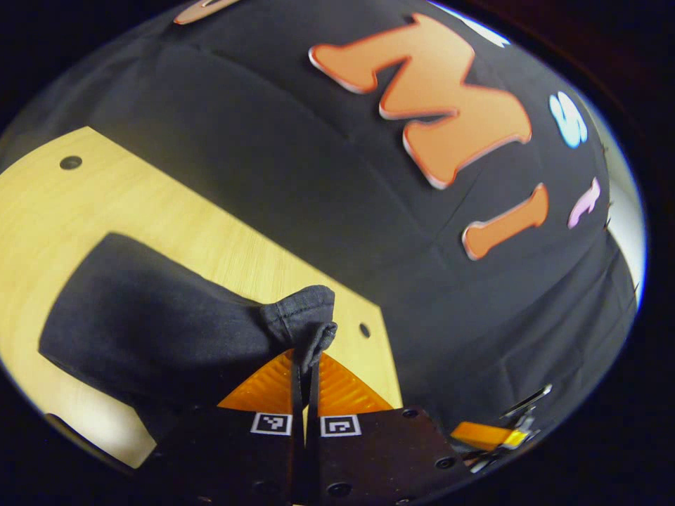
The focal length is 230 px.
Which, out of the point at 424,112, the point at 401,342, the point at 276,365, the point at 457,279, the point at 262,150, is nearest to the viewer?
the point at 276,365

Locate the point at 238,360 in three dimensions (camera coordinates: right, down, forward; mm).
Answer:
(-74, 96, 144)

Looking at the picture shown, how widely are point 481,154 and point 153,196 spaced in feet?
2.221

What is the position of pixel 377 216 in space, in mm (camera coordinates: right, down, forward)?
(87, -88, 467)

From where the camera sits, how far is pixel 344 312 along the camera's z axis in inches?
21.69

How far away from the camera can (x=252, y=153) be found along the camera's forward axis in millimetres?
377

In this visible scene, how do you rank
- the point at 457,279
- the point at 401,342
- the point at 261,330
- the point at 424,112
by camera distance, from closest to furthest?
the point at 261,330 < the point at 424,112 < the point at 457,279 < the point at 401,342

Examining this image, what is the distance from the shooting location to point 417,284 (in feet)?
2.103

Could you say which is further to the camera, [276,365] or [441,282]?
[441,282]

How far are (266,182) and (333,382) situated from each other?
17.27 inches

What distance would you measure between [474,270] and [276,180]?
0.584 m

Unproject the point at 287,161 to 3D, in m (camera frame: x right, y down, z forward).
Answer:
(-0.090, -0.200, 0.390)

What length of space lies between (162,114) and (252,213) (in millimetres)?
363

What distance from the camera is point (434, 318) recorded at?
0.777m

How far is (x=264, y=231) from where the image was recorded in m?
0.545

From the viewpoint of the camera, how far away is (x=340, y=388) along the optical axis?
0.092 meters

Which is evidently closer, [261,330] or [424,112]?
[261,330]

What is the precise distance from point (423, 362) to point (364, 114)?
3.079ft

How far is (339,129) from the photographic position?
333 mm

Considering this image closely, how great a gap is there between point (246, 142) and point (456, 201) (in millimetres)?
439

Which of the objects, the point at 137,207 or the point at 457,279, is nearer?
the point at 137,207

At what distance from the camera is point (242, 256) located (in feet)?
1.505

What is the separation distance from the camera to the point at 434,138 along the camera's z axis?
1.052ft
